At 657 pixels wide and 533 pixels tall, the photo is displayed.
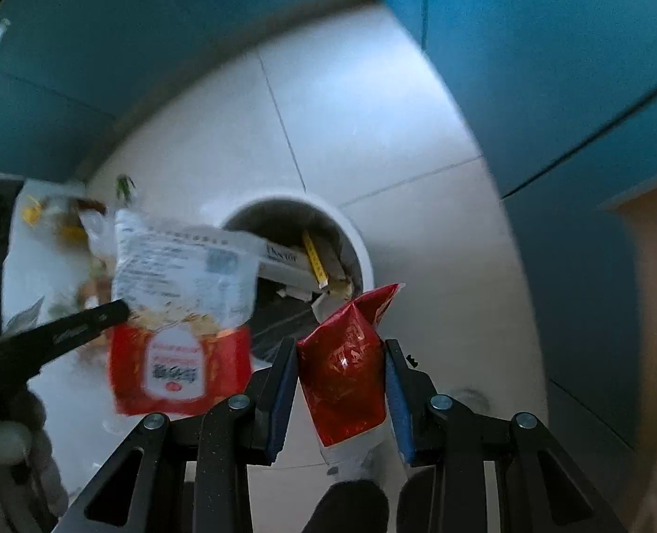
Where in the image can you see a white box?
(284, 266)

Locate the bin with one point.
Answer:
(364, 258)

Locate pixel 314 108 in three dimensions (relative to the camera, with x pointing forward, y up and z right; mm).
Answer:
(603, 369, -35)

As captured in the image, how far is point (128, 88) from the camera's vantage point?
1.871 ft

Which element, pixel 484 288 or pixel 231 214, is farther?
pixel 484 288

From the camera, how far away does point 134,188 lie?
2.482 ft

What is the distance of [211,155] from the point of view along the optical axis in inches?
26.56

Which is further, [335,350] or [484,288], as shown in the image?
[484,288]

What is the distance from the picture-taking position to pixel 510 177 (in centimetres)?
35.5

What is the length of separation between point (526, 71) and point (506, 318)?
472 mm

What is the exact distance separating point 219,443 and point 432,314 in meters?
0.543

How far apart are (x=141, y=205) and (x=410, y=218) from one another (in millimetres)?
768

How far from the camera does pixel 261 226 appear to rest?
1.373 ft

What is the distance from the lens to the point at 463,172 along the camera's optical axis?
20.75 inches

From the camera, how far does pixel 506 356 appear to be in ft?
1.663

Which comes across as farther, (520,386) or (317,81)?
(317,81)

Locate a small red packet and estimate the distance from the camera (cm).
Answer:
(346, 367), 11.6 cm

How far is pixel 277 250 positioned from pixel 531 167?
0.379 m

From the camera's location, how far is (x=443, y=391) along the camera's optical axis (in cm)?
54.1

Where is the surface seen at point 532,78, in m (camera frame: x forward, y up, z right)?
(0.191, 0.194, 0.204)
